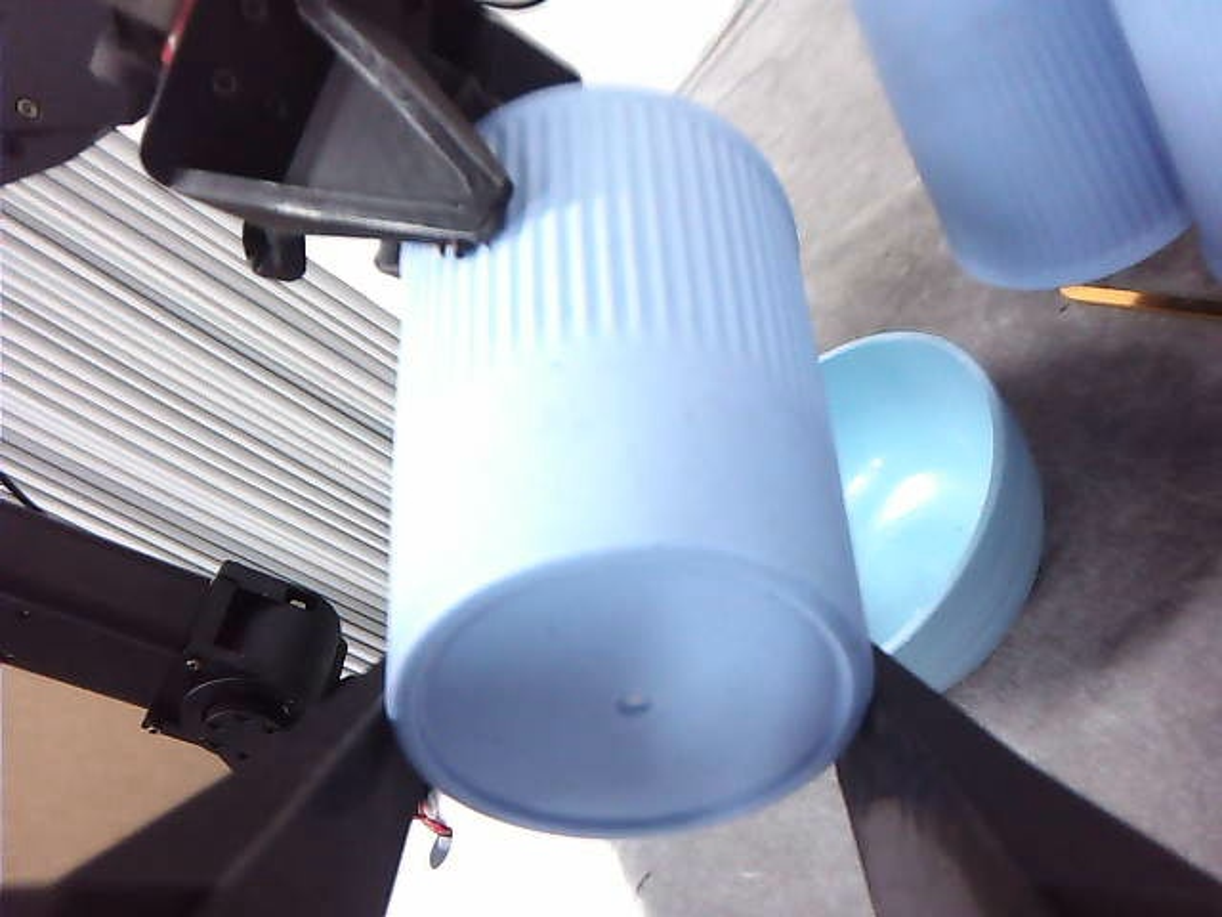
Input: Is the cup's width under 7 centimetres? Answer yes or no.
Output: Yes
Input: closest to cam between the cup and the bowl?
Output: The cup
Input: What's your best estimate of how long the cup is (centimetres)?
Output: 10 centimetres
